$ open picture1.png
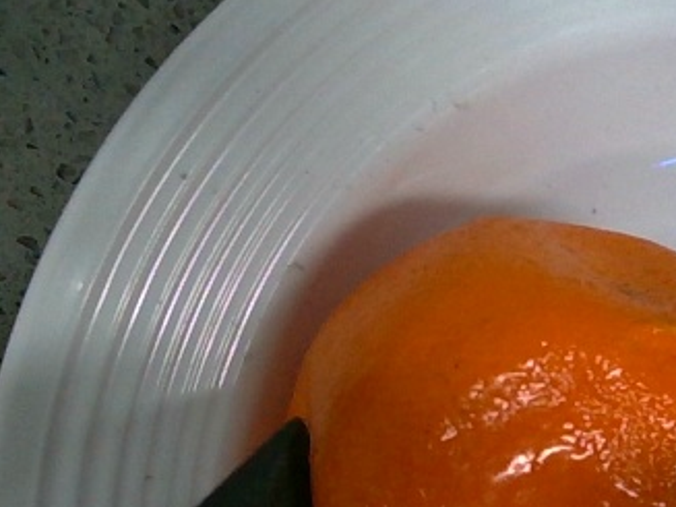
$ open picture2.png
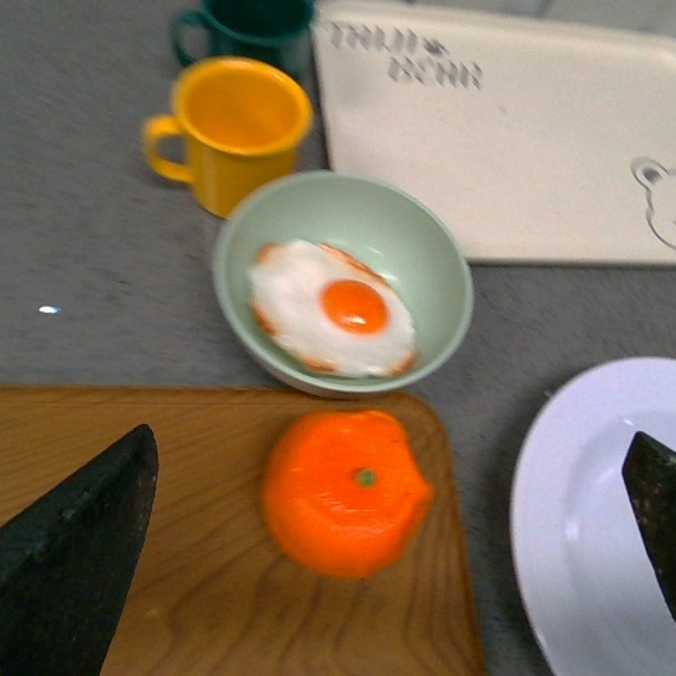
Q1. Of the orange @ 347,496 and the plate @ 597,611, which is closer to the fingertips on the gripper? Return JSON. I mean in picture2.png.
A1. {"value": "orange"}

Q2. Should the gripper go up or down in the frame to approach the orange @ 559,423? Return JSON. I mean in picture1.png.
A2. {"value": "up"}

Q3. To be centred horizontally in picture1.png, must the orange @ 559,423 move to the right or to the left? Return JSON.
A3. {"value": "left"}

